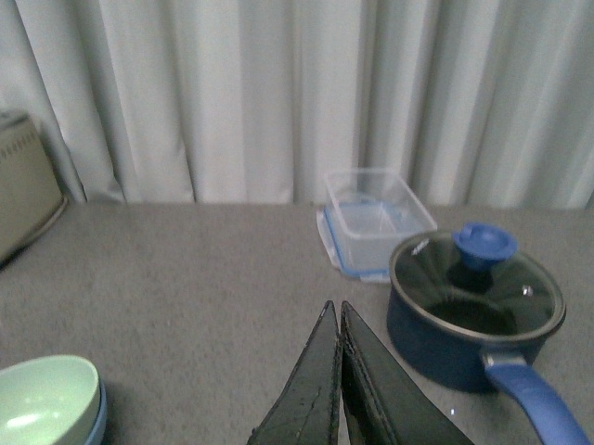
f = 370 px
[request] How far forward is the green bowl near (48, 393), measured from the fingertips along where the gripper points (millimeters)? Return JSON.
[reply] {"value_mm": 137}
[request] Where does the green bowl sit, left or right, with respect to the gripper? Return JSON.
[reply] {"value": "left"}
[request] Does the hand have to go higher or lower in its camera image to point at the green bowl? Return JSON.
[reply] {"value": "down"}
